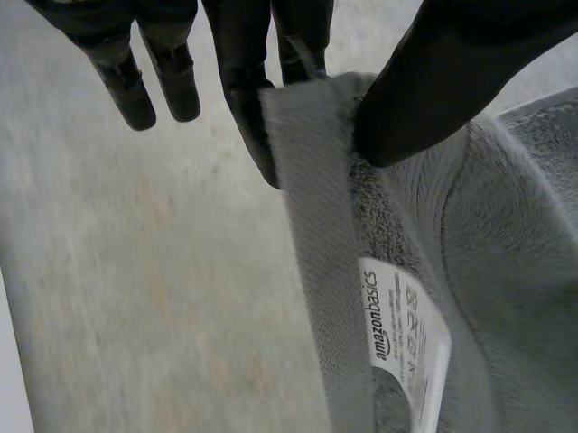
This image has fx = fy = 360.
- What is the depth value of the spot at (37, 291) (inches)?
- 22.7 inches
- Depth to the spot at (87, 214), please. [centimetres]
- 62.8 centimetres
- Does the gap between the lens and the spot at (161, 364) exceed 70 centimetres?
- Nope
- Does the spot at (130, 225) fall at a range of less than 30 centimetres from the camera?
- Nope
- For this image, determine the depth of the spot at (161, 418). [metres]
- 0.526 metres
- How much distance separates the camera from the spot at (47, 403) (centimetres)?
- 52.3 centimetres
